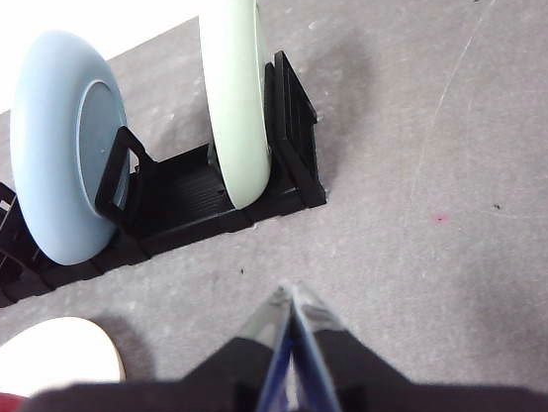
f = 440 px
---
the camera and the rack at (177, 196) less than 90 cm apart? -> Yes
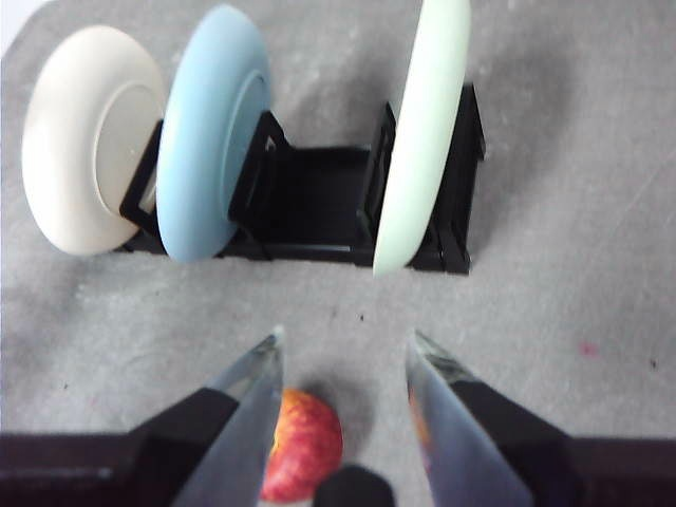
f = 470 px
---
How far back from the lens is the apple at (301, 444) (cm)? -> Around 29.0 cm
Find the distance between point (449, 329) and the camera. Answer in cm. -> Around 35.4 cm
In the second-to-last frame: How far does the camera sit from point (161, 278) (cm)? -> Around 40.7 cm
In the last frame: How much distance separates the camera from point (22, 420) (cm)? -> Around 46.3 cm
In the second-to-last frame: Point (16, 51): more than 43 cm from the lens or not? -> Yes
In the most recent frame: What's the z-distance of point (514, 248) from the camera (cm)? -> Around 36.1 cm
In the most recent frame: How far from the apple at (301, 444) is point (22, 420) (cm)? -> Around 33.8 cm
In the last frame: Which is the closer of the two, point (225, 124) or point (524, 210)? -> Point (225, 124)
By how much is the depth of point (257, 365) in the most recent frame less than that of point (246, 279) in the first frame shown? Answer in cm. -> 25.4 cm
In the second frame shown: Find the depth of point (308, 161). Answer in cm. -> Around 46.1 cm
